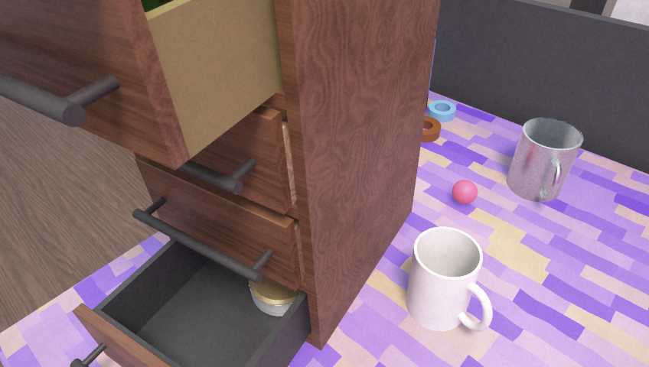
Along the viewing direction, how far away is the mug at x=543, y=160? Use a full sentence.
The mug at x=543, y=160 appears at a camera distance of 65.5 cm.

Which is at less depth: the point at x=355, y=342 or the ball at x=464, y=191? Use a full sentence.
Measured from the camera, the closer of the point at x=355, y=342 and the ball at x=464, y=191 is the point at x=355, y=342.

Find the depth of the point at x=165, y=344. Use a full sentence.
From where the picture was taken, the point at x=165, y=344 is about 53.2 cm away.

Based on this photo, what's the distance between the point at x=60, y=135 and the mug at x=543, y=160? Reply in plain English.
Straight-line distance, the point at x=60, y=135 to the mug at x=543, y=160: 215.5 cm.

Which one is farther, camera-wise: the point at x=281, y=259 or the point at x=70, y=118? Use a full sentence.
Between the point at x=70, y=118 and the point at x=281, y=259, the one that lies farther from the camera is the point at x=281, y=259.

